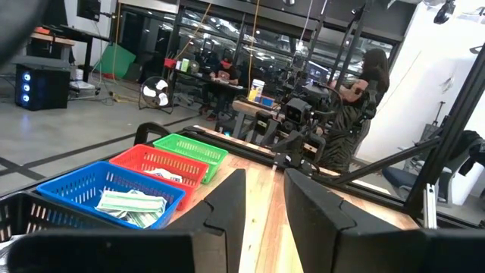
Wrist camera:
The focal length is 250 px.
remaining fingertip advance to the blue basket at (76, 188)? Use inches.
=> 8.3
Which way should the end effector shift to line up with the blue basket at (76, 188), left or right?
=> left
